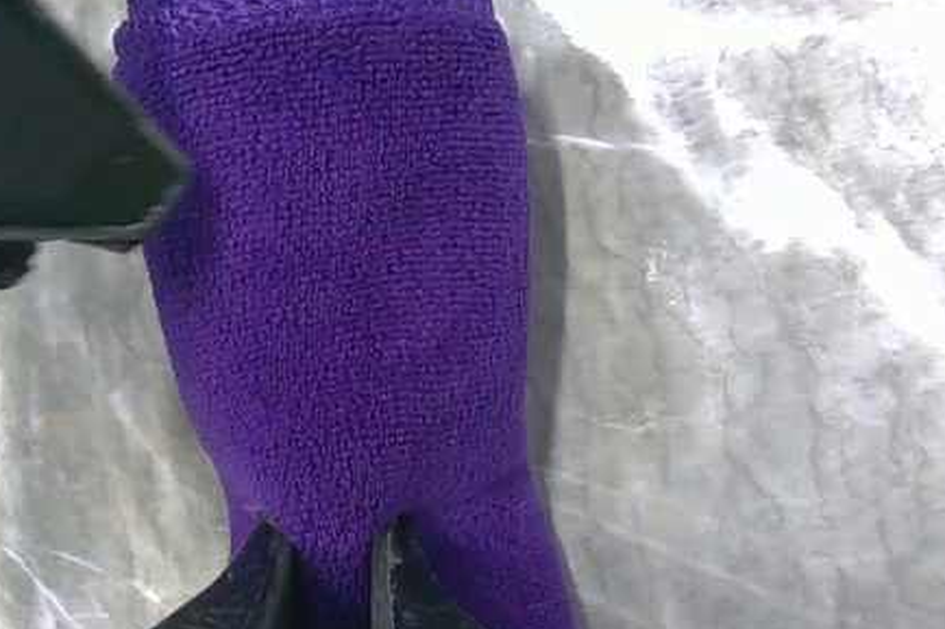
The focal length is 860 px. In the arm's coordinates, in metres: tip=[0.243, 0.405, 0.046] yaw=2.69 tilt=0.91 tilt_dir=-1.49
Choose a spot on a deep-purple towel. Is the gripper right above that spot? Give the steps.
Deep-purple towel: at (316, 53)
Where the gripper would land: (445, 493)
Offset right in the picture ≈ 0.016 m, after correcting for the viewing angle (in raw pixels, the point is left of the landing spot)
Offset up in the picture ≈ 0.071 m
Picture right, in the arm's axes = (cos(yaw), sin(yaw)) = (cos(2.69), sin(2.69)) = (-0.900, 0.436)
Picture up, in the arm's axes = (-sin(yaw), cos(yaw)) = (-0.436, -0.900)
Move = offset right * picture right + offset up * picture up = 0.016 * (-0.900, 0.436) + 0.071 * (-0.436, -0.900) = (-0.045, -0.057) m
Target = tip + move = (0.243, 0.405) + (-0.045, -0.057) = (0.198, 0.348) m
Distance to move = sqrt((-0.045)^2 + (-0.057)^2) = 0.073 m
Lined up (within 0.02 m)? 0.073 >= 0.02, so no
